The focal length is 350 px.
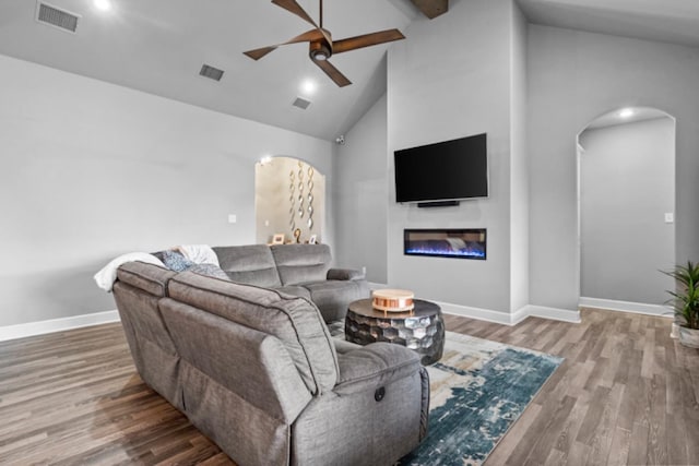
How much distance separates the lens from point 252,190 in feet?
18.7

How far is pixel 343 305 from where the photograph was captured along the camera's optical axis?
3982 millimetres

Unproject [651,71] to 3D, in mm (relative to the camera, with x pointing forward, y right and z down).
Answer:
(3771, 3283, -1757)

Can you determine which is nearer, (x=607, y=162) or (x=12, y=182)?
(x=12, y=182)

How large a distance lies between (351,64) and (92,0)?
3.18 meters

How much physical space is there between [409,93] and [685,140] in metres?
3.16

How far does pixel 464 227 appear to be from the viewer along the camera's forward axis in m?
4.48

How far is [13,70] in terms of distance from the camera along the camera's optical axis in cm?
370

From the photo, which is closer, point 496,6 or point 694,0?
point 694,0

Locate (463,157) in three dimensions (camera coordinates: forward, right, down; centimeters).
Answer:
(439, 144, -95)

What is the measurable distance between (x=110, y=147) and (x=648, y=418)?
222 inches

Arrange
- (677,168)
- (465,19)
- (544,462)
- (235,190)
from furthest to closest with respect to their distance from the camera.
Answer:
(235,190) → (465,19) → (677,168) → (544,462)

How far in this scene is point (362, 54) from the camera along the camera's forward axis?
520 centimetres

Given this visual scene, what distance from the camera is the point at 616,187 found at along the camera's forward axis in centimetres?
477

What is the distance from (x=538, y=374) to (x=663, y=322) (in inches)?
103

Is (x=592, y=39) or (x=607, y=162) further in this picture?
(x=607, y=162)

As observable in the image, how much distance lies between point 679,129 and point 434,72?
2780mm

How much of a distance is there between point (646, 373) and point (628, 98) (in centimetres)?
302

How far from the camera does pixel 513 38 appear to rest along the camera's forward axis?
13.5ft

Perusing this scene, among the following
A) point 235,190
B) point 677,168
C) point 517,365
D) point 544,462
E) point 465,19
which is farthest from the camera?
point 235,190

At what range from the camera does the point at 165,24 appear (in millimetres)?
3842

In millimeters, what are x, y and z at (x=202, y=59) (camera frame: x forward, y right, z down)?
(4402, -1864, -2203)

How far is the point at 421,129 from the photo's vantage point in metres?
4.86
